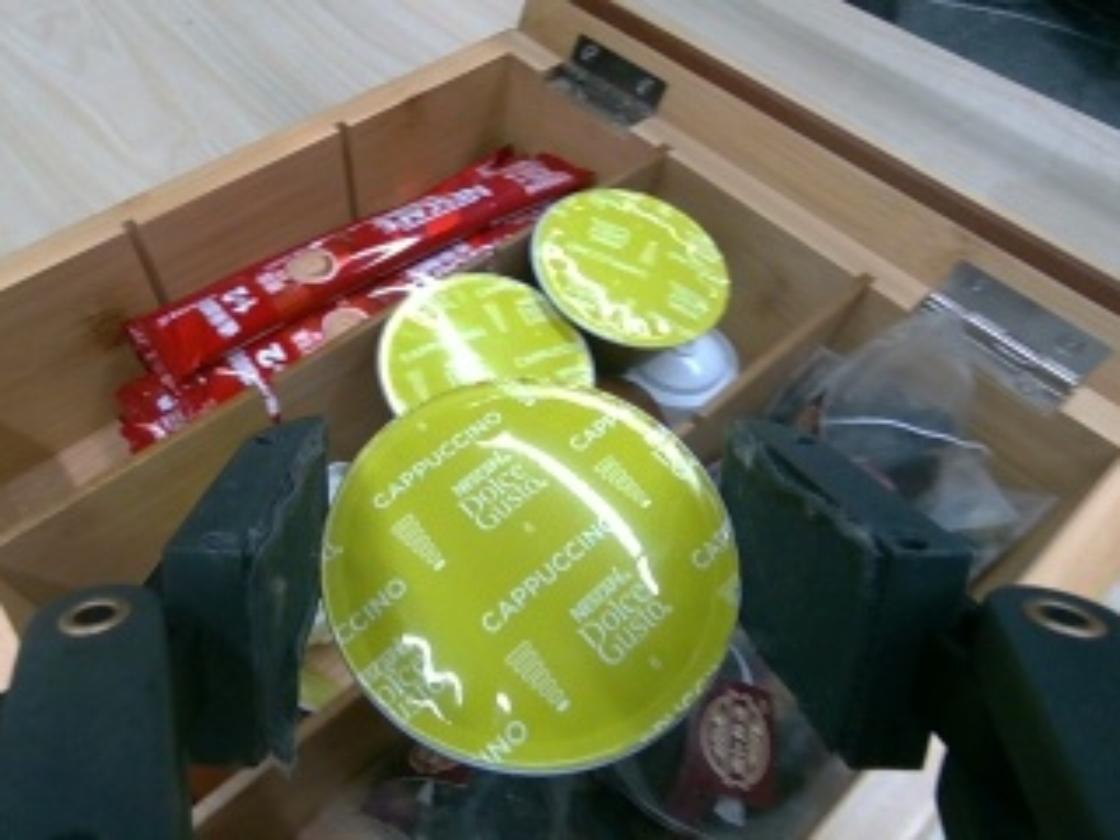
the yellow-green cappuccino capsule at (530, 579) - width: 48 millimetres
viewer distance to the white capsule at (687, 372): 221 millimetres
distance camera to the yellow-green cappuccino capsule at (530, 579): 85 millimetres
